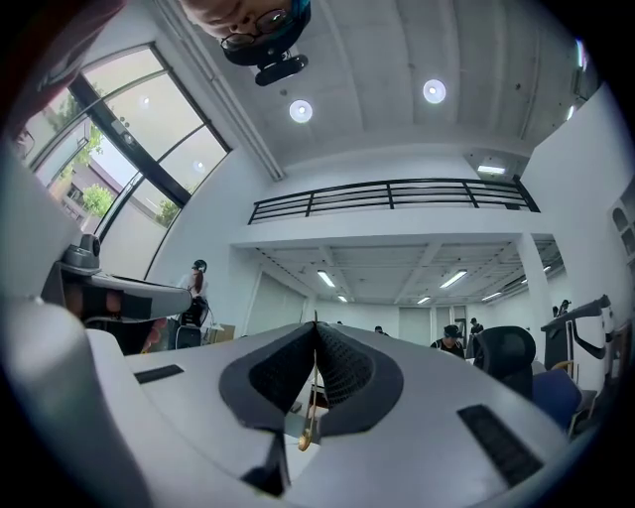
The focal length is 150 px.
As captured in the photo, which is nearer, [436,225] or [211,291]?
[436,225]

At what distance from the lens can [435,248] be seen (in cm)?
205.1

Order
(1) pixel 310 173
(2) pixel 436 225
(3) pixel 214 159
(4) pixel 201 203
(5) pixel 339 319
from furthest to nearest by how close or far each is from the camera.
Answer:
(5) pixel 339 319 → (1) pixel 310 173 → (3) pixel 214 159 → (4) pixel 201 203 → (2) pixel 436 225

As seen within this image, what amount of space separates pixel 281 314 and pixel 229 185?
3.985m

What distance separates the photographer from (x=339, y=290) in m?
5.141

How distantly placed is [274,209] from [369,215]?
205.5 centimetres

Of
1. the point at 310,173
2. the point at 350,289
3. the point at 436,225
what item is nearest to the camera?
the point at 436,225

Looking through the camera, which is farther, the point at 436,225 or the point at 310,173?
the point at 310,173

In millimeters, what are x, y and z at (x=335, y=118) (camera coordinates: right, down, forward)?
(449, -3544, 3209)

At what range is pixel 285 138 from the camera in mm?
3794

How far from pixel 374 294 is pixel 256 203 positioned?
4728mm

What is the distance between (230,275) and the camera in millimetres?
2829

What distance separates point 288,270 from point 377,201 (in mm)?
3226

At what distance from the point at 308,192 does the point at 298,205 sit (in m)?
0.362

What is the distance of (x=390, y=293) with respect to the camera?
185.16 inches

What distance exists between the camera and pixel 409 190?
228.1 centimetres

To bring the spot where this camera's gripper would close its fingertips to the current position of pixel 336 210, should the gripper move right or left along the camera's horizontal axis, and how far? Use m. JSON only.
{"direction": "right", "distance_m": 0.328}

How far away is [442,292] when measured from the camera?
160.28 inches

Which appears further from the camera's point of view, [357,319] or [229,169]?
[357,319]

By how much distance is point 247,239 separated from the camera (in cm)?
272.9

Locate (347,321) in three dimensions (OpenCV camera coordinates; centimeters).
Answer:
(121.1, 300.7, 589.0)

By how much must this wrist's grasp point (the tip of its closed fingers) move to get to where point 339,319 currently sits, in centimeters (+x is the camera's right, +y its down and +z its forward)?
(89.8, 291.9, 592.8)

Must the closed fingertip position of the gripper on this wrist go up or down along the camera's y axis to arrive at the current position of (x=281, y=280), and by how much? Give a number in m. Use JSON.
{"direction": "down", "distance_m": 0.859}

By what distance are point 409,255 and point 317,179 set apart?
8.584 feet

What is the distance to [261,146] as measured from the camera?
10.301 ft

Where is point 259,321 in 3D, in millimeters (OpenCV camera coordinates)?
(-1573, 1881, 3571)

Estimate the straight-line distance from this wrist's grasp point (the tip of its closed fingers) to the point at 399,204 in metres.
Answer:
2.681
